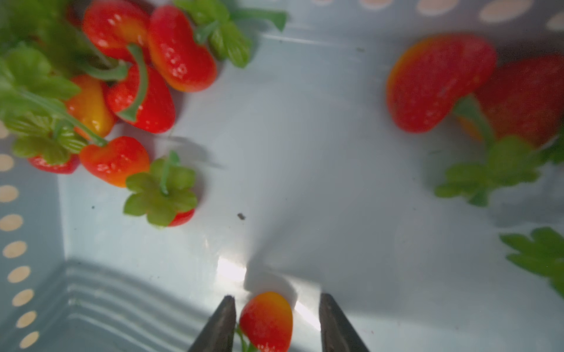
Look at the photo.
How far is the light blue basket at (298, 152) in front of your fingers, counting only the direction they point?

~0.7 in.

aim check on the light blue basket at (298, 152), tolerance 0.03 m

No.

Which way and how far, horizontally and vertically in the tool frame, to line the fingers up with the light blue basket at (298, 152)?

0.3 in to the right, then 2.4 in up.

